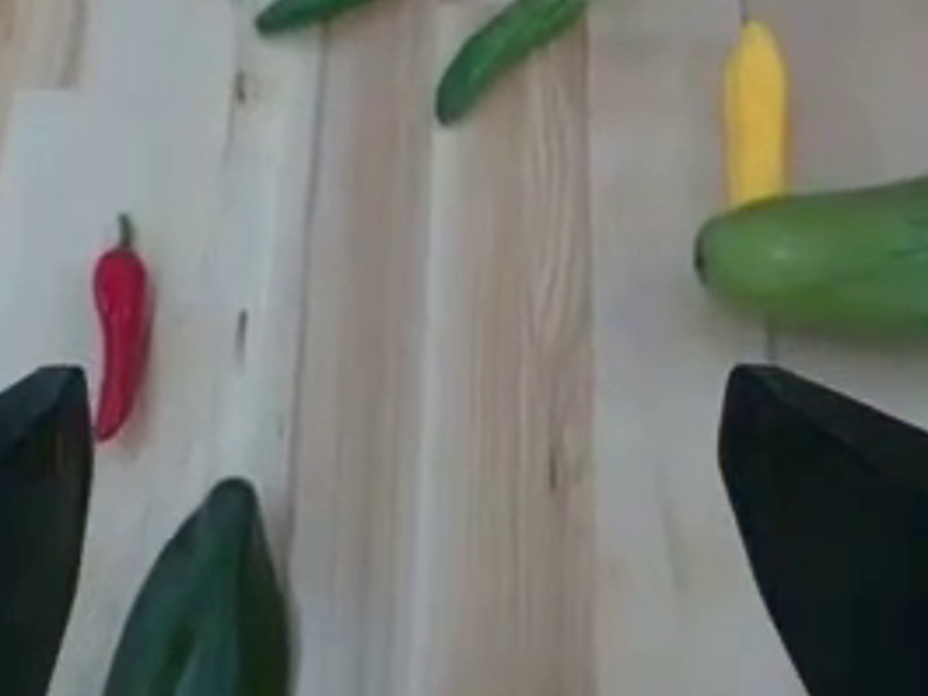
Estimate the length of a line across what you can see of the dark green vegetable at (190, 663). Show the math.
True size ≈ 4.2 cm
Endpoints: (113, 660), (288, 667)
Size in pixels = √((288 − 113)² + (667 − 660)²) = 175 px
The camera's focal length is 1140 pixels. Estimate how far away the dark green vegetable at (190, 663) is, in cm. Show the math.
Depth = focal length × true size ÷ size in pixels = 1140 × 4.2 ÷ 175 = 27.4 cm
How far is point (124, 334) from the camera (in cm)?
30.8
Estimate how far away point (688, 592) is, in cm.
26.9
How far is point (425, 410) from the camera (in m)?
0.296
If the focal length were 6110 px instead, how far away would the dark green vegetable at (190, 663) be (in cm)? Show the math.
Depth = focal length × true size ÷ size in pixels = 6110 × 4.2 ÷ 175 = 146.6 cm
